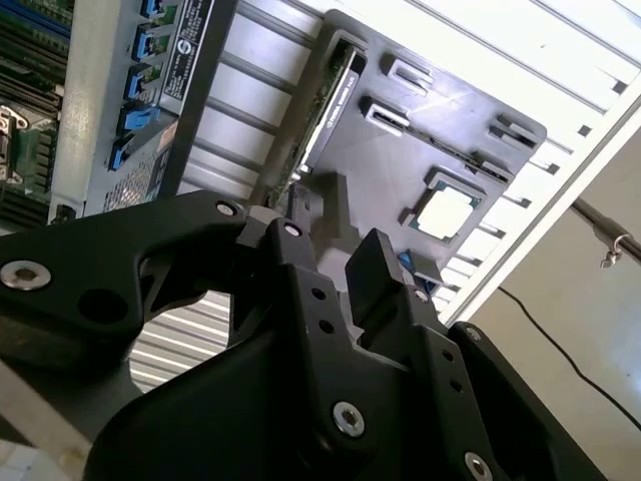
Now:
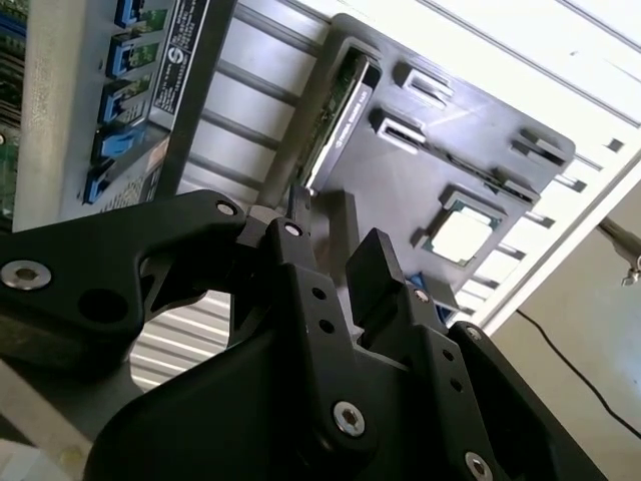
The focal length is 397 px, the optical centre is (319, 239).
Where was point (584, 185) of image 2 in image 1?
[557, 168]
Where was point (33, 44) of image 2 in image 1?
[77, 29]
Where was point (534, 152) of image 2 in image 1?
[508, 135]
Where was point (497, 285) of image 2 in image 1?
[480, 262]
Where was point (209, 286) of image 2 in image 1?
on the gripper
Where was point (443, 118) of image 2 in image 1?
[426, 105]
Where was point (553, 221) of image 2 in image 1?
[530, 202]
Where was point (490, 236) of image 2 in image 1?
[471, 215]
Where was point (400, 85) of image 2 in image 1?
[386, 74]
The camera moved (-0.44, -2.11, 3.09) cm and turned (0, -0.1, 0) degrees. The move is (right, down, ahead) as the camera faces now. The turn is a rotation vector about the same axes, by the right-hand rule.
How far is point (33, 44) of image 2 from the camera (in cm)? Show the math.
Same point in image 1: (77, 29)
Lens distortion: small
With the camera's turn undone = (77, 29) rotated by (0, 0.1, 0) degrees = (78, 29)
Parallax in x = 78 - 33 = 45 px
Pixels from centre = 78 - 319 = -241 px
Depth = (focal length * move right - pixels from centre * move ahead) / parallax = (397 * (-0.44) - (-241) * 3.09) / 45 = (-174.68 - (-744.69)) / 45 = 570.01 / 45 = 12.7 cm
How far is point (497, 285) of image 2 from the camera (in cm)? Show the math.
Same point in image 1: (480, 262)
Lens distortion: small
With the camera's turn undone = (480, 262) rotated by (0, 0.1, 0) degrees = (481, 262)
Parallax in y = 262 - 285 = -23 px
Pixels from centre = 262 - 239 = 23 px
Depth = (focal length * move down - pixels from centre * move ahead) / parallax = (397 * (-2.11) - 23 * 3.09) / (-23) = (-837.67 - 71.07) / (-23) = -908.74 / (-23) = 39.5 cm
